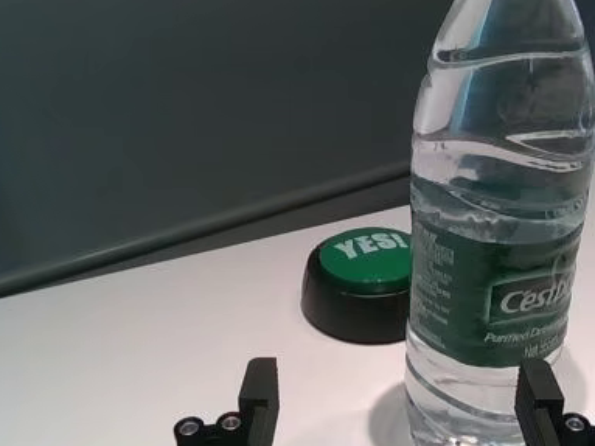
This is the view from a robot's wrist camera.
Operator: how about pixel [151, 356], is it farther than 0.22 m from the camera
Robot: yes
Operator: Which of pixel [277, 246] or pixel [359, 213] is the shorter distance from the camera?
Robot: I'd say pixel [277, 246].
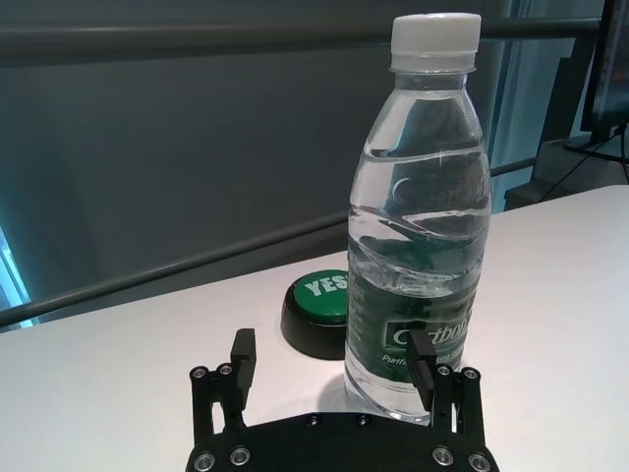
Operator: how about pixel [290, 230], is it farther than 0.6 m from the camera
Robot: yes
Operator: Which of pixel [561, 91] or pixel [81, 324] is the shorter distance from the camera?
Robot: I'd say pixel [81, 324].
